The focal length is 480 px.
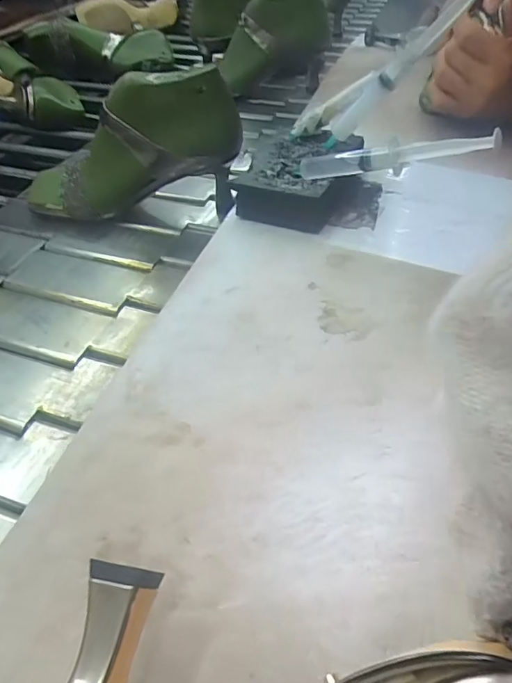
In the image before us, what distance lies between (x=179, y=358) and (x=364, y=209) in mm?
225

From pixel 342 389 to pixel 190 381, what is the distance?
0.091 metres

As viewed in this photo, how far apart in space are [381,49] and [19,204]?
23.70 inches

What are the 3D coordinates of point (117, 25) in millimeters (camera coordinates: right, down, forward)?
(-297, -681, 1035)

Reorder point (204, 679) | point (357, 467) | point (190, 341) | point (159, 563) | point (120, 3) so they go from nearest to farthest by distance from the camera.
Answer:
point (204, 679), point (159, 563), point (357, 467), point (190, 341), point (120, 3)

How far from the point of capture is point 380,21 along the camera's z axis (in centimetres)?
132.4

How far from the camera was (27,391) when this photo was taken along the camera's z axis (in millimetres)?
356

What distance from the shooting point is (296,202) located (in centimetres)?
38.1

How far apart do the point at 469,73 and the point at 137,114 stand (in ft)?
1.074

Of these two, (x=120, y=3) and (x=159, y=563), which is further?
(x=120, y=3)

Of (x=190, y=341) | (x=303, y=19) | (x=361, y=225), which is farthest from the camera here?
(x=303, y=19)

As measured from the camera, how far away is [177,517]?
9.14 inches

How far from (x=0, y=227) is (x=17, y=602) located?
1.432 feet

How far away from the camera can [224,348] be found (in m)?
0.311

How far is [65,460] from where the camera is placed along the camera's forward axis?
0.836 ft

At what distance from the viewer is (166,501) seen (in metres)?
0.238

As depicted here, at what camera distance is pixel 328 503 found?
0.237 metres

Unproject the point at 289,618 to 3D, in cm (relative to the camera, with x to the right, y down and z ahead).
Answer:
(1.4, 11.8, 20.4)

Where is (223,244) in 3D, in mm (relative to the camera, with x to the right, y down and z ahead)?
(-27, -80, 394)

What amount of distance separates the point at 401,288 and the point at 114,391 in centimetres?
21.0

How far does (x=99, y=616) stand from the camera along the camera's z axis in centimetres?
15.7

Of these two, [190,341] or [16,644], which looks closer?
[16,644]
